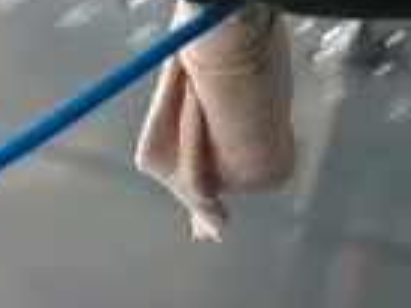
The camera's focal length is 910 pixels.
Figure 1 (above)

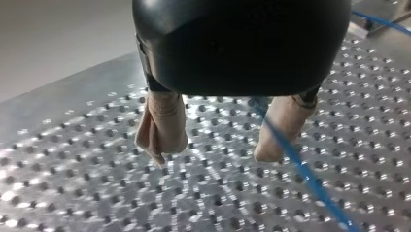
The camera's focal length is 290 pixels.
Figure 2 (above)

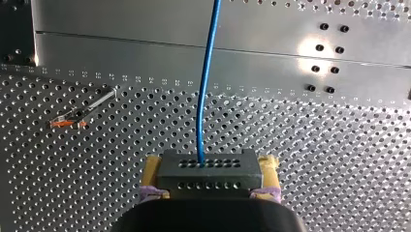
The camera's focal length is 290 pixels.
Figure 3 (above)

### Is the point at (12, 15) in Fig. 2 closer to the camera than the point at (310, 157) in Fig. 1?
no

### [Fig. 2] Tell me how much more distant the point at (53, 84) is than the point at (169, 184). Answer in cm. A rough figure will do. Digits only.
7

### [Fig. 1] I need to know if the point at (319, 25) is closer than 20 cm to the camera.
no

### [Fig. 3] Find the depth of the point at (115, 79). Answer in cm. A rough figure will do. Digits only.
45

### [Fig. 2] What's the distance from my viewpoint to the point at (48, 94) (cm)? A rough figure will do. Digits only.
28

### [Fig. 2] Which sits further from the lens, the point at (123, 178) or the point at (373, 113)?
point at (373, 113)

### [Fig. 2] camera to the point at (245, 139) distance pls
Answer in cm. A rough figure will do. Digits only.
24

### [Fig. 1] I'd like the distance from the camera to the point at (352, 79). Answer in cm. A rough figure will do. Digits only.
27

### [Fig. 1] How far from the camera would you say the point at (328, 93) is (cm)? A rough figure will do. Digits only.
27

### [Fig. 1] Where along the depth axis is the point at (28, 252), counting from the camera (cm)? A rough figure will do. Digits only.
21

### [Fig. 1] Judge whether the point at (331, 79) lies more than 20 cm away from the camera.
yes

